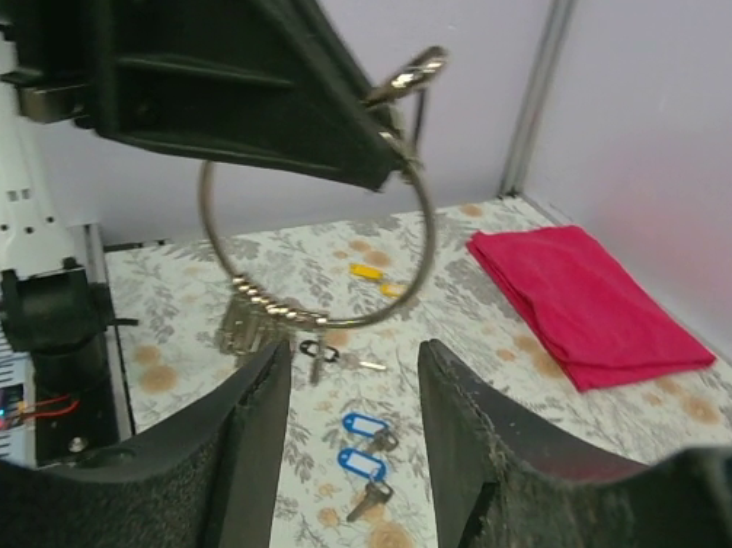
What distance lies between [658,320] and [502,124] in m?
0.439

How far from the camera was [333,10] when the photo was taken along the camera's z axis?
0.772 m

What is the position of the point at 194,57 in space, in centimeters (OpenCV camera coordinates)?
(-4.8, -6.0, 15.8)

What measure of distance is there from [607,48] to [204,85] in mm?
855

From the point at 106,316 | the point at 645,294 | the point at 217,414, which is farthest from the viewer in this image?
the point at 645,294

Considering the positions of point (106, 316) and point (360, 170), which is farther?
point (106, 316)

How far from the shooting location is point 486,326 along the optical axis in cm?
72.9

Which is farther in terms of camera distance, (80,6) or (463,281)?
(463,281)

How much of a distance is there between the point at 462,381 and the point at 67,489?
0.080 m

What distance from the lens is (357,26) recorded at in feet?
2.618

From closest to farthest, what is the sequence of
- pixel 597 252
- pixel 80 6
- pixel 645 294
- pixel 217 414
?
pixel 217 414 → pixel 80 6 → pixel 645 294 → pixel 597 252

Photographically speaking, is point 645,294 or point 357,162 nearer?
point 357,162

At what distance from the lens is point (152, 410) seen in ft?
1.840

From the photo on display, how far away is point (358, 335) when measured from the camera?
0.684 meters

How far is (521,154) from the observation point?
104.7cm

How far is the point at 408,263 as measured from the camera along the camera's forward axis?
82.1 centimetres

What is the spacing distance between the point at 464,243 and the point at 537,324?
8.31 inches

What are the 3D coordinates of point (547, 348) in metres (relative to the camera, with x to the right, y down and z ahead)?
(0.223, 0.091, 0.701)

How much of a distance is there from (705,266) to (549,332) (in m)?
0.258

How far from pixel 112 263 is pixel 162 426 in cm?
71.8

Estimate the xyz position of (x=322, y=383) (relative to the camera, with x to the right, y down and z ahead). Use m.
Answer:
(-0.047, 0.119, 0.617)

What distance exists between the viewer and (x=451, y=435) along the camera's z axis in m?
0.097

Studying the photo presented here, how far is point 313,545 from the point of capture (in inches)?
18.47
